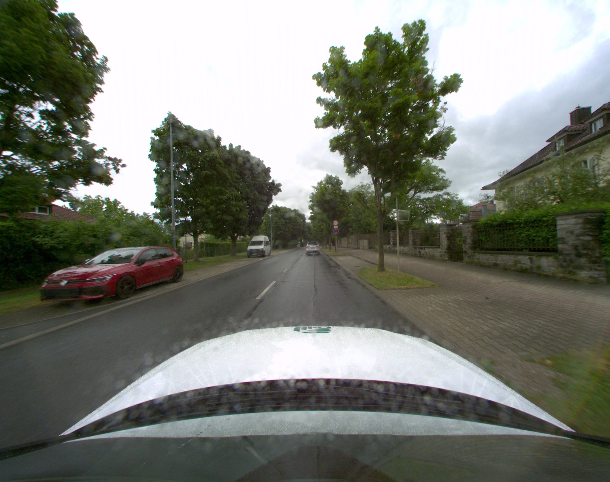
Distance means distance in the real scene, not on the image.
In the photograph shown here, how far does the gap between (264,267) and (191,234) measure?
802 cm

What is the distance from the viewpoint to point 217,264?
650 inches

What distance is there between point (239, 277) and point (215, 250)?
78.4 ft

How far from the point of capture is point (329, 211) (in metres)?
27.0

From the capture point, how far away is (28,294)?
903 cm

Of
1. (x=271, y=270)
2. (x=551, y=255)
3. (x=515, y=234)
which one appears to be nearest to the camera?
(x=551, y=255)

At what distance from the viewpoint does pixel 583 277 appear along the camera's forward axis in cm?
619

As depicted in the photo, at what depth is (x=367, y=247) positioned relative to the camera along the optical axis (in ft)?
113

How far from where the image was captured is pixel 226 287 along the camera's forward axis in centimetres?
799

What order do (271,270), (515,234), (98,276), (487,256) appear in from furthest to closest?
(271,270) → (487,256) → (515,234) → (98,276)

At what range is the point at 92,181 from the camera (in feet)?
24.4

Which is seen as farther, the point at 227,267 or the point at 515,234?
the point at 227,267

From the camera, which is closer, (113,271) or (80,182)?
(113,271)

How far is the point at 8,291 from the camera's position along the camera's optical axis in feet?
32.5

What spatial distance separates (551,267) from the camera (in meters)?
7.00

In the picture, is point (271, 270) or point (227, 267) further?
point (227, 267)

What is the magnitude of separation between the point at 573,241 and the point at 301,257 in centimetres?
1858

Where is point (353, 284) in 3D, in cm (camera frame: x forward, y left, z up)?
(794, -153, -155)

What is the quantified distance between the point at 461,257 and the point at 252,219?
20729 millimetres

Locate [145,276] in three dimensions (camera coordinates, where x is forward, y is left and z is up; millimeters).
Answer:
(7181, 5168, -1139)

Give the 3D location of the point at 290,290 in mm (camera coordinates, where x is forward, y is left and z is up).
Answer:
(7287, 582, -1587)

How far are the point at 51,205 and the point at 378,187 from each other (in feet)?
33.3

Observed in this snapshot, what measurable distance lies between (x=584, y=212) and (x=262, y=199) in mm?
24366
